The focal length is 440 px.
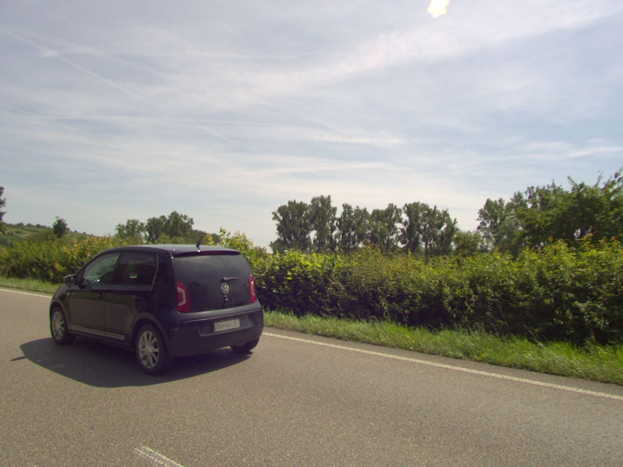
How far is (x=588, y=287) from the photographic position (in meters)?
7.07

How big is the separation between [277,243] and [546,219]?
2367 centimetres

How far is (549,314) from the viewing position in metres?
7.28

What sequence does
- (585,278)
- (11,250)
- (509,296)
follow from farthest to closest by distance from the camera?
(11,250) → (509,296) → (585,278)

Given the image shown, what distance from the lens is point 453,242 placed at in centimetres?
3144

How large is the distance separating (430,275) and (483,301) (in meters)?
1.06

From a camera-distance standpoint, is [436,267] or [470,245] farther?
[470,245]

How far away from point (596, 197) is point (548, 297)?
19571mm

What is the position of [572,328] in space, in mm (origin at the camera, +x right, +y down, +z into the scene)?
(3821, 1356, 6824)

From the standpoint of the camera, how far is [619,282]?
23.0 ft

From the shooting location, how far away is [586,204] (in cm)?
2460

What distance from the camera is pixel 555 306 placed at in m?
7.09

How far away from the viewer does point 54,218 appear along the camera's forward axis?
59.5 m

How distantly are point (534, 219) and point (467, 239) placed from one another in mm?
5393

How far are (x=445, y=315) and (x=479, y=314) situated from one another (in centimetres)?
83

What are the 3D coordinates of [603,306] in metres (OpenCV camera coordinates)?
(4.26, 1.04, 6.84)

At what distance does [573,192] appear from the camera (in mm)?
26496

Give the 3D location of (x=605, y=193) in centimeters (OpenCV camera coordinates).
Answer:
(1486, -196, 2370)

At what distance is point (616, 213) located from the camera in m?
26.9

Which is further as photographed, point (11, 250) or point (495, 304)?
point (11, 250)

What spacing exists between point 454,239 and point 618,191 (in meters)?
10.1

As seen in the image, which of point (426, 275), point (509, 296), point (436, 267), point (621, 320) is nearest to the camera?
point (621, 320)

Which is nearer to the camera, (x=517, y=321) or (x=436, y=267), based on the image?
(x=517, y=321)
